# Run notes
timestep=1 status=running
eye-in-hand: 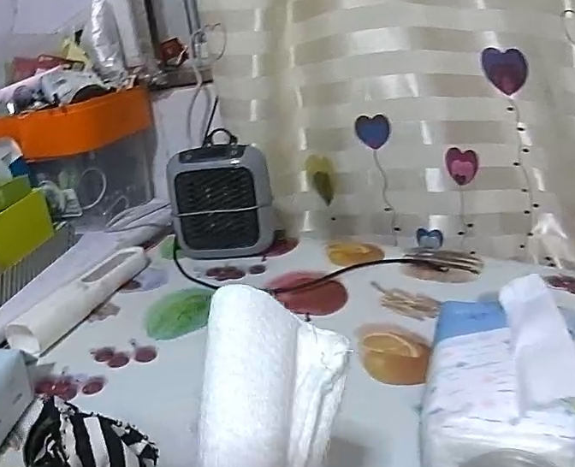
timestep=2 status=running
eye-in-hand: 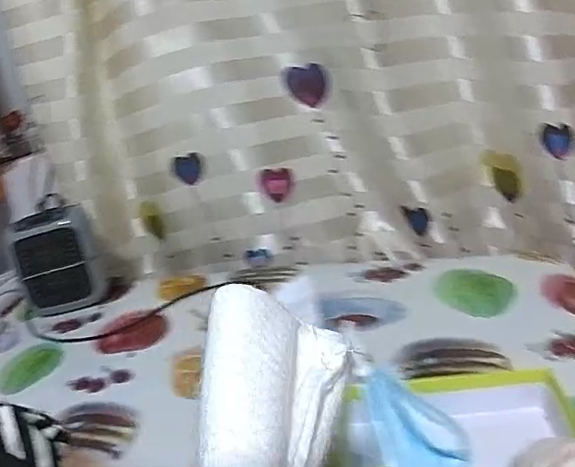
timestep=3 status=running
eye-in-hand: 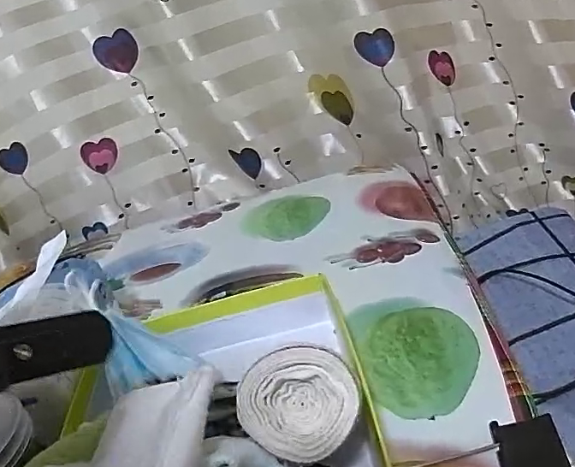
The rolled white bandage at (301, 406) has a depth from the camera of 180 millimetres.
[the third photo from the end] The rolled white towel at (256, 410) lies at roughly 118 millimetres from the camera.
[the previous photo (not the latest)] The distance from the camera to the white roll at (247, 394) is 122 millimetres.
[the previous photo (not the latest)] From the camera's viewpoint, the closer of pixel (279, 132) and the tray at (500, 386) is the tray at (500, 386).
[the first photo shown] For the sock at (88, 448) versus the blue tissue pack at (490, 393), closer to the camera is the sock.
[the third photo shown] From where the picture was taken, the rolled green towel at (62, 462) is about 189 millimetres away.
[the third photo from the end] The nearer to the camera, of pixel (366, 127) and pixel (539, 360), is pixel (539, 360).
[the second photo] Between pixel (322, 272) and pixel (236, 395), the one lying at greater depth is pixel (322, 272).
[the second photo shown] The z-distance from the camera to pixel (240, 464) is 108 millimetres.
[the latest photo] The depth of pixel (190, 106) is 675 millimetres.
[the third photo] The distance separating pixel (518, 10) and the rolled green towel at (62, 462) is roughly 691 millimetres.
